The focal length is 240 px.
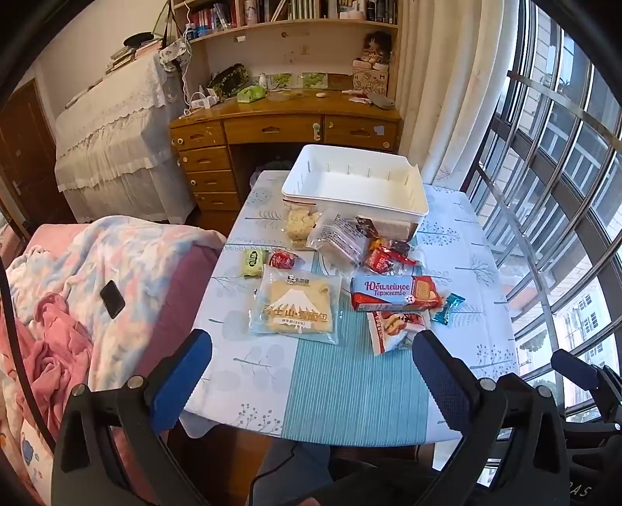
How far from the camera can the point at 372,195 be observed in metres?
0.55

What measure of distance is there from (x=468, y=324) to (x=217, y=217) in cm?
148.9

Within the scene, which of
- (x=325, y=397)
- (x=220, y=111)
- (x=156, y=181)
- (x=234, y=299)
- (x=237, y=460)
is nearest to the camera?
(x=325, y=397)

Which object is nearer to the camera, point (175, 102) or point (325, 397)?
point (325, 397)

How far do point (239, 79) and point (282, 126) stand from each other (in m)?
0.65

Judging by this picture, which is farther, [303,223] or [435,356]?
[303,223]

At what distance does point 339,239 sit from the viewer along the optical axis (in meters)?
0.42

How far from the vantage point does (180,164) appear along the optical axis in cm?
125.9

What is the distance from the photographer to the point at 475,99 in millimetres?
297

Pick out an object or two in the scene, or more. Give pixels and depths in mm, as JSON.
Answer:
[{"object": "small teal foil candy", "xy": [446, 309], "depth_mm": 363}, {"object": "white rectangular plastic bin", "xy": [356, 182], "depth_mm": 581}, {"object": "table", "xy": [350, 389], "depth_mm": 322}, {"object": "small green packet", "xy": [253, 262], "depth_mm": 452}]

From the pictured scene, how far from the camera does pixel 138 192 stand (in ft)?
3.99

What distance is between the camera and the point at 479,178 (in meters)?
0.58

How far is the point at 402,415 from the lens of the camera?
0.29m

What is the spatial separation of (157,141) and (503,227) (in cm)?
162.3

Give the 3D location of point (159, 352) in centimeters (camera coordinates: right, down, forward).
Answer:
(-48.6, 28.8, 62.6)

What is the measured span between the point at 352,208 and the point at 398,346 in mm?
252

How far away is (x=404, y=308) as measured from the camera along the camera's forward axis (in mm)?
366

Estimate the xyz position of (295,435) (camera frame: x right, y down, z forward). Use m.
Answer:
(-0.019, 0.247, 0.281)
